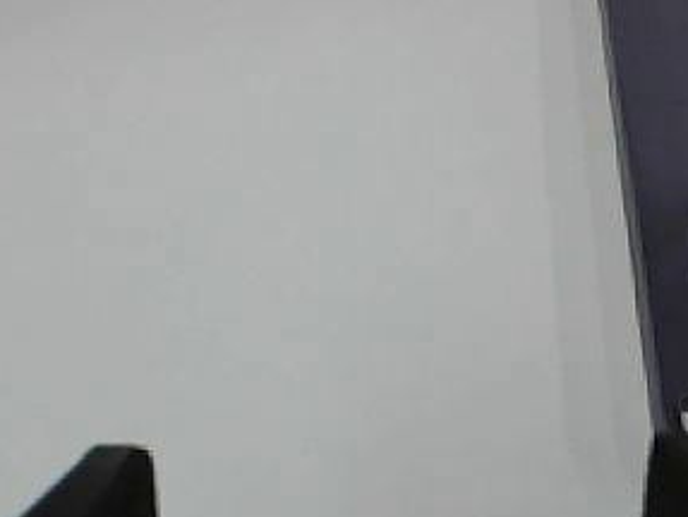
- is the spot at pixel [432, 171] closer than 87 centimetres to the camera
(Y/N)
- Y
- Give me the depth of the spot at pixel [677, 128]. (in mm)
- approximately 506 millimetres
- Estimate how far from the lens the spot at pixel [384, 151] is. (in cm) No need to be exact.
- approximately 52 centimetres
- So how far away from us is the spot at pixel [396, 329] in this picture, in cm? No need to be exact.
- approximately 45 centimetres
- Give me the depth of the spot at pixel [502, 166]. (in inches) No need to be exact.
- approximately 20 inches
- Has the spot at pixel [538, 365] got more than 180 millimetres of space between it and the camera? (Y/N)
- Y
